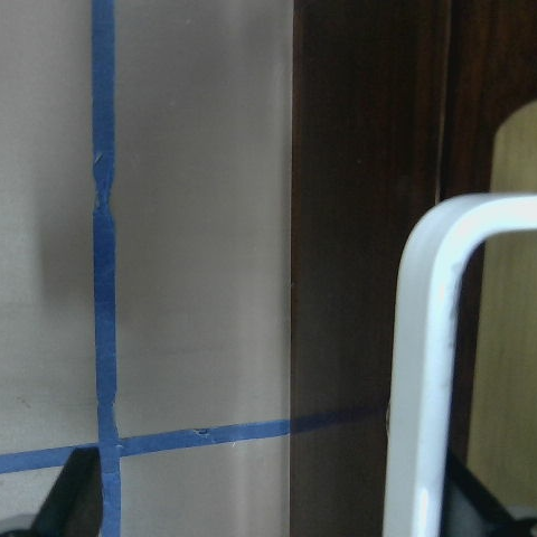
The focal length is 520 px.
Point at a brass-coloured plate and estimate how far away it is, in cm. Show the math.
Pixel: (526, 335)
Edge pixels: (517, 110), (517, 505)
Size in the image = 505 − 110 = 395 px
Physical size ≈ 9.9 cm
Distance from the camera = focal length × physical size ÷ size in the image = 520 × 9.9 ÷ 395 = 13.0 cm
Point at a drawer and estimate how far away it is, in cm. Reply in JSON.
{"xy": [363, 225], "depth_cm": 20.3}
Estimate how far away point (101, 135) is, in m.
0.24
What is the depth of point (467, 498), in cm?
11.6
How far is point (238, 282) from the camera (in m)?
0.27
